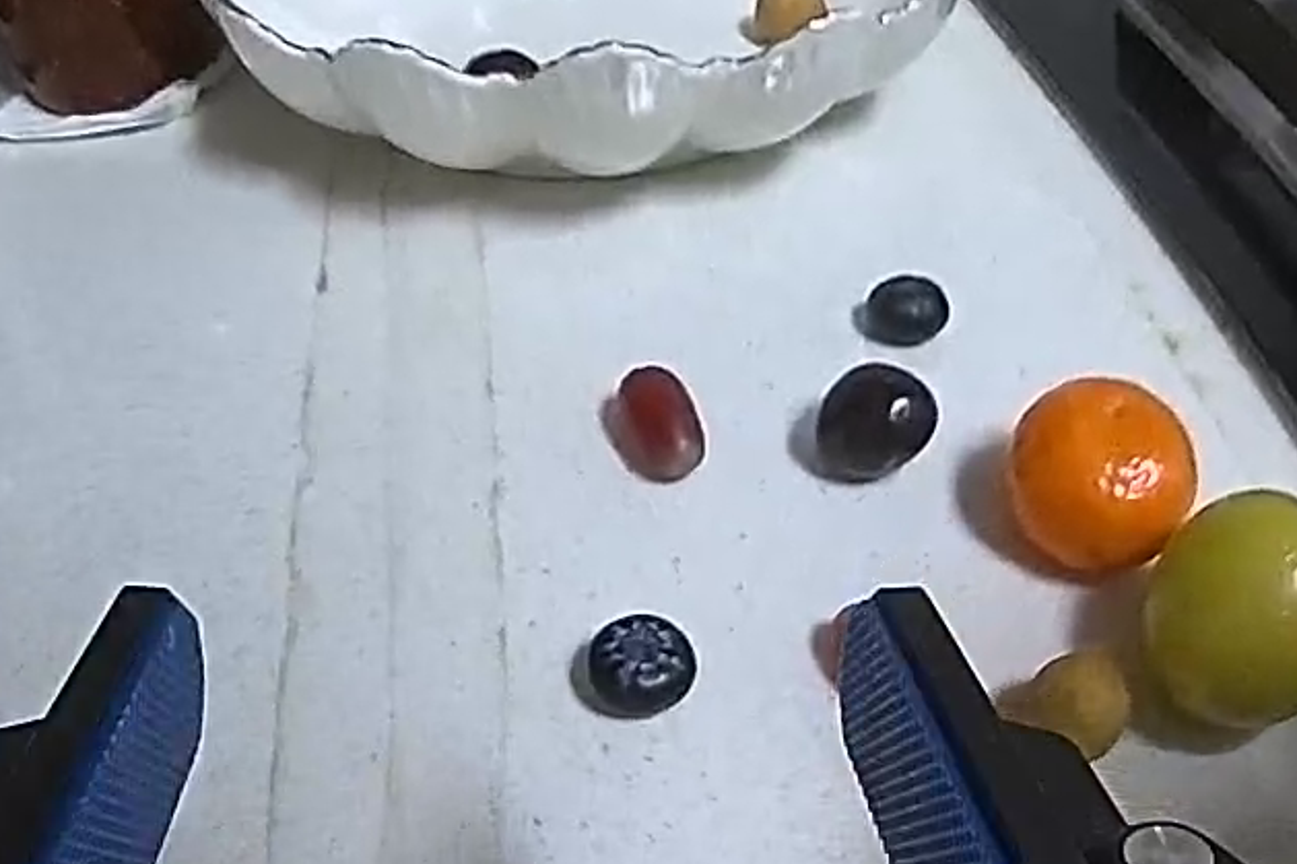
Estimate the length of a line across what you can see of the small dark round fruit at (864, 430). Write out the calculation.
Physical size: about 3.0 cm
Edge pixels: (824, 471), (916, 379)
Size in the image = sqrt((916 - 824)^2 + (471 - 379)^2) = 130 px
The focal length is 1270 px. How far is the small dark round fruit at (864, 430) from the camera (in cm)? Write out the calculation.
Depth = focal length * physical size / size in the image = 1270 * 3.0 / 130 = 29.3 cm
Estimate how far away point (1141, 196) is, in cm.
36.9
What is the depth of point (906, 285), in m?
0.330
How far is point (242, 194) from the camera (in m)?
0.420
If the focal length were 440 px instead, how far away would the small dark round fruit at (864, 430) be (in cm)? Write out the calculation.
Depth = focal length * physical size / size in the image = 440 * 3.0 / 130 = 10.2 cm
